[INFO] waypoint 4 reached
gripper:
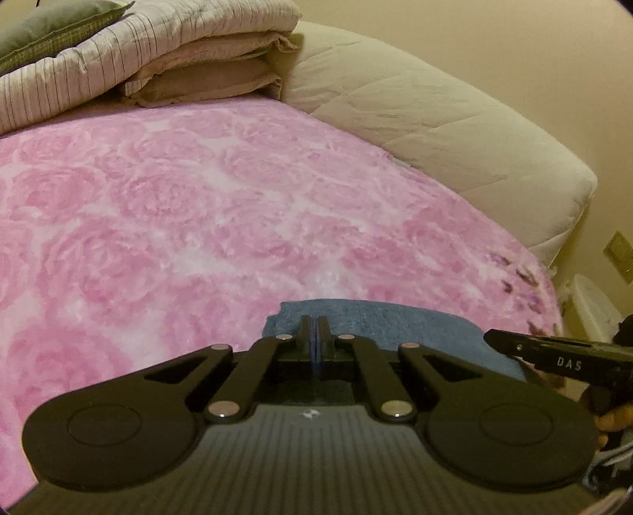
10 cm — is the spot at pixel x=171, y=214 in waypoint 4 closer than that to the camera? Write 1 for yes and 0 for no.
0
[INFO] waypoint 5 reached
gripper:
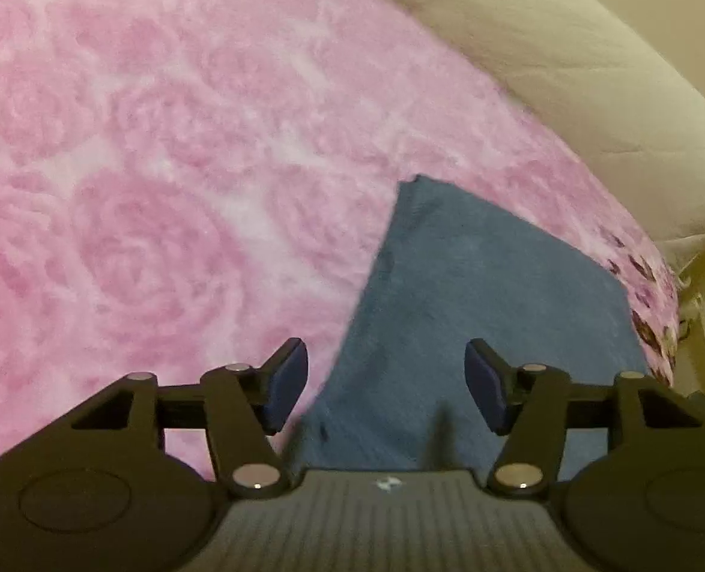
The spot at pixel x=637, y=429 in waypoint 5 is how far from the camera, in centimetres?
6.6
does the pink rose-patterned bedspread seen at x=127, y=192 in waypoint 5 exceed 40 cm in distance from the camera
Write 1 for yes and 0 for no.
0
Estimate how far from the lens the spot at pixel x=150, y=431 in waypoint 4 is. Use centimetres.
4.8
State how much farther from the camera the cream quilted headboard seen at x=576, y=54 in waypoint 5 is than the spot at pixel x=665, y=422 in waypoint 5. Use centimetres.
53.0
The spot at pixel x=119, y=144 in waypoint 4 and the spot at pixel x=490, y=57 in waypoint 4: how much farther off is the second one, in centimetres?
20.8
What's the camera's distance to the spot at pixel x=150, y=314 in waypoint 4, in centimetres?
16.5
